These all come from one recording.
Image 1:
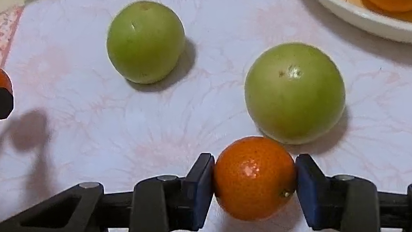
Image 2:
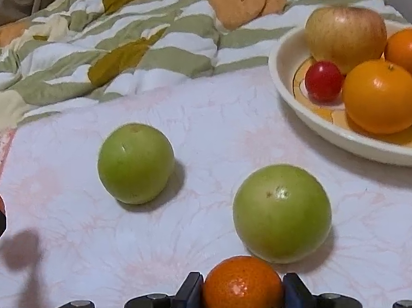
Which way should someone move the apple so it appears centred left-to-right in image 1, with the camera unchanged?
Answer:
Left
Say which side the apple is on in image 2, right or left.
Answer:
Right
